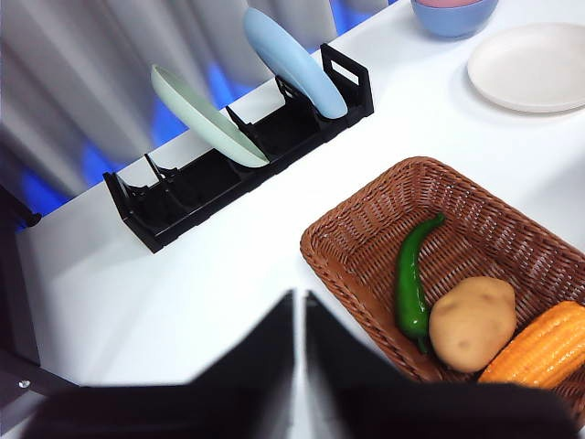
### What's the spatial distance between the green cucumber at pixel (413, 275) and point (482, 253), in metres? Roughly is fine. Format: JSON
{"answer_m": 0.09}

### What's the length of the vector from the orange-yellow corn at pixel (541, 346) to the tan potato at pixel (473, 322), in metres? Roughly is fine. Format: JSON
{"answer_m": 0.05}

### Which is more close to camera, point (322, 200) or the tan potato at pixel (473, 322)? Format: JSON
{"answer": "tan potato at pixel (473, 322)"}

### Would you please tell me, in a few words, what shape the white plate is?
Round and flat

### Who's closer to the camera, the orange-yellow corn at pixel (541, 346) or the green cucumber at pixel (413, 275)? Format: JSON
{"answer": "orange-yellow corn"}

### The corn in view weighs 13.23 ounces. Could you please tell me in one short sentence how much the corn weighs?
The corn weighs 13.23 ounces.

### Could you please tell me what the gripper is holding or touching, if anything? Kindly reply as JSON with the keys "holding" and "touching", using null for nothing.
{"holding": null, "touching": null}

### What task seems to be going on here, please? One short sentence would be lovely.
It looks like a tabletop tidying task, perhaps sorting dishes into the rack or food into the basket.

